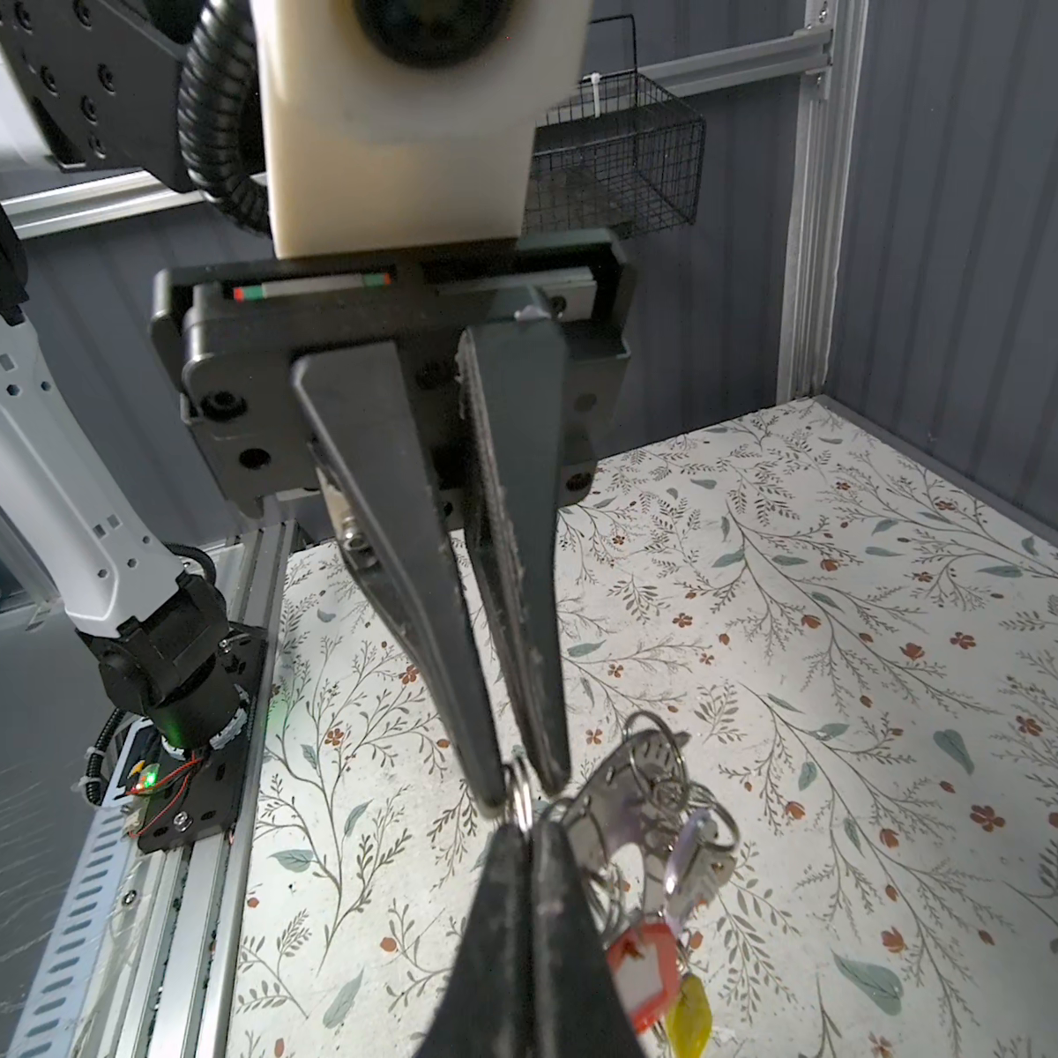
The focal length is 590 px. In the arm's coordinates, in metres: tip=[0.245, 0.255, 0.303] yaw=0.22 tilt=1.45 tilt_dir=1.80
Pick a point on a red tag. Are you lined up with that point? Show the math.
Red tag: at (660, 979)
Where the gripper would land if lowered vertically: below the picture
Offset right in the picture: about 0.020 m
Offset up in the picture: about -0.001 m
Picture right, in the arm's axes = (cos(yaw), sin(yaw)) = (cos(0.22), sin(0.22)) = (0.976, 0.218)
Picture up, in the arm's axes = (-sin(yaw), cos(yaw)) = (-0.218, 0.976)
Move = offset right * picture right + offset up * picture up = 0.020 * (0.976, 0.218) + (-0.001) * (-0.218, 0.976) = (0.020, 0.003) m
Target = tip + move = (0.245, 0.255) + (0.020, 0.003) = (0.265, 0.258) m
Distance to move = sqrt(0.020^2 + 0.003^2) = 0.02022 m
Lined up (within 0.02 m)? 0.02022 >= 0.02, so no
